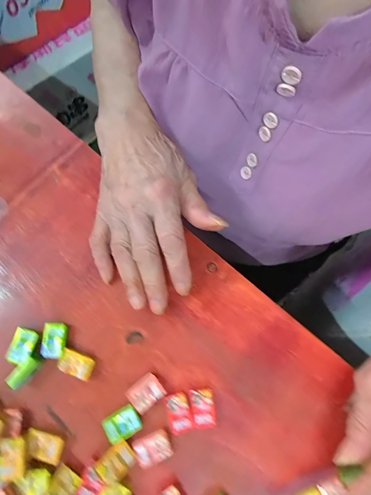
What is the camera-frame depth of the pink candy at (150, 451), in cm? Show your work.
Opposite edges: (135, 456), (170, 442)
Actual span across the line of sight ≈ 2.8 cm
Span in pixels = √((170 − 135)² + (456 − 442)²) = 38 px
Focal length ≈ 280 px
Distance from the camera = focal length × actual span ÷ span in pixels = 280 × 2.8 ÷ 38 = 20.6 cm
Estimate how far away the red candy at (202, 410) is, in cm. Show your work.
Opposite edges: (199, 389), (206, 428)
Actual span across the line of sight ≈ 3.1 cm
Span in pixels = √((206 − 199)² + (428 − 389)²) = 40 px
Distance from the camera = focal length × actual span ÷ span in pixels = 280 × 3.1 ÷ 40 = 21.7 cm
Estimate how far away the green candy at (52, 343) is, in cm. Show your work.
Opposite edges: (54, 322), (54, 359)
Actual span across the line of sight ≈ 3.0 cm
Span in pixels = 359 − 322 = 37 px
Distance from the camera = focal length × actual span ÷ span in pixels = 280 × 3.0 ÷ 37 = 22.7 cm
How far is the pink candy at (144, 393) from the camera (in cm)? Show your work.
Opposite edges: (131, 405), (159, 380)
Actual span across the line of sight ≈ 2.8 cm
Span in pixels = √((159 − 131)² + (405 − 380)²) = 38 px
Distance from the camera = focal length × actual span ÷ span in pixels = 280 × 2.8 ÷ 38 = 20.6 cm
